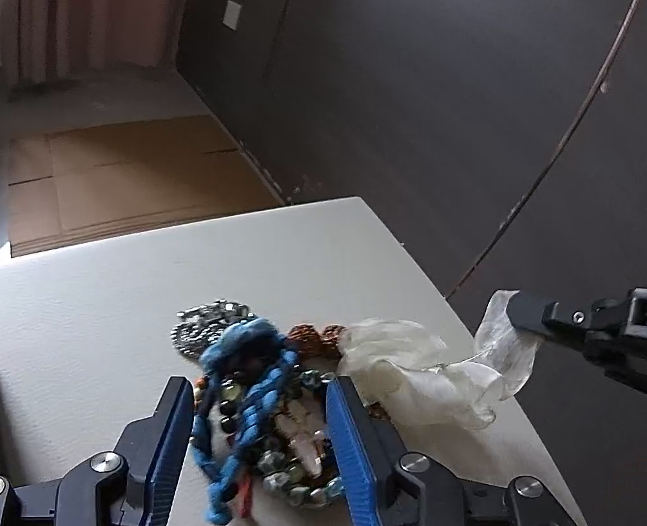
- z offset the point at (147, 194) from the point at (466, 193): 270 millimeters.
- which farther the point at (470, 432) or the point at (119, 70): The point at (119, 70).
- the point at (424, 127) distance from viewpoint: 669 millimeters.
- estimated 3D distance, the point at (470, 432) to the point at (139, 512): 212 millimeters.
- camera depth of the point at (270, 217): 287 millimeters.
